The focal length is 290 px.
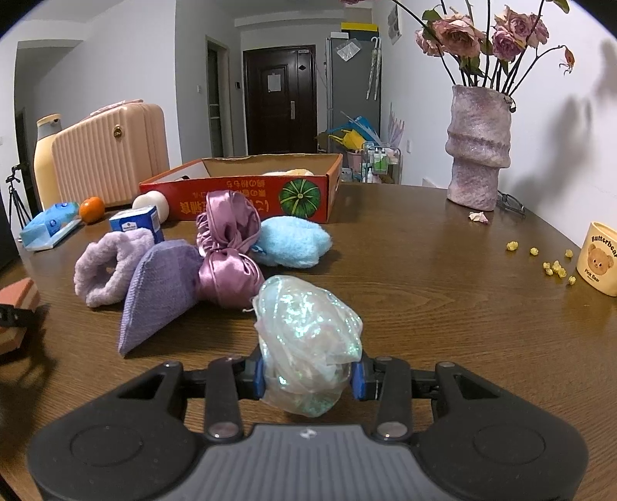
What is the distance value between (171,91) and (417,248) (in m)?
2.940

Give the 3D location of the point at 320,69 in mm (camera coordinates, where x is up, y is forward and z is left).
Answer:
(3349, 3734, -169)

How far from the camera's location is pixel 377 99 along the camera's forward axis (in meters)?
2.511

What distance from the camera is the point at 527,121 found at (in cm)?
47.8

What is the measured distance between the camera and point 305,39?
3409mm

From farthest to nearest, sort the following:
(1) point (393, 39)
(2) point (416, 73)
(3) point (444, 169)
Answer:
(1) point (393, 39)
(2) point (416, 73)
(3) point (444, 169)

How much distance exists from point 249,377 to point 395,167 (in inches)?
81.36

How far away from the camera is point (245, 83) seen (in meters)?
3.885

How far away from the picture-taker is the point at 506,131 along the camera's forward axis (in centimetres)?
38.5

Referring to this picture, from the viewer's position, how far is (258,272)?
235mm

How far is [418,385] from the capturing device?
8.8cm

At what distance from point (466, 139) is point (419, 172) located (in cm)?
118.5

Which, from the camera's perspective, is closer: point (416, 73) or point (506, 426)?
point (506, 426)

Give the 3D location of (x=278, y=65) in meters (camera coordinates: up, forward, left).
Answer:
(3.450, 3.701, 0.498)

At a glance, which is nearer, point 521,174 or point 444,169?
point 521,174

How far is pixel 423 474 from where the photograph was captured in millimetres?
41

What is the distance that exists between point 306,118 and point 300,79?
68.7 cm

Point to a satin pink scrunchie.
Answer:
(228,246)

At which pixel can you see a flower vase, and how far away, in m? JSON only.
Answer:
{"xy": [478, 146], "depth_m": 0.415}
